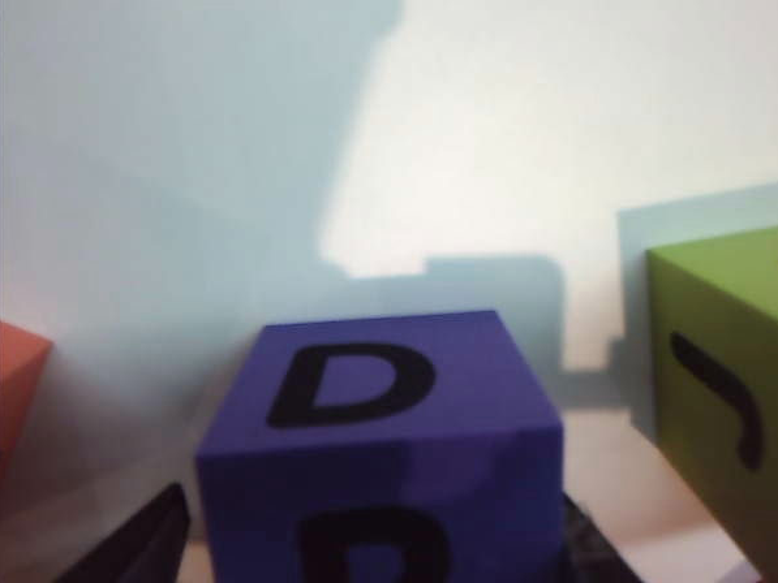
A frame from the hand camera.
**Question:** Across and up/down, how far is the purple letter block from where the TCP is pointing? Roughly is fine.
**Answer:** right 0 cm and up 2 cm

**Question:** For this image, determine the depth of the purple letter block. Roughly is fine.
**Answer:** approx. 9 cm

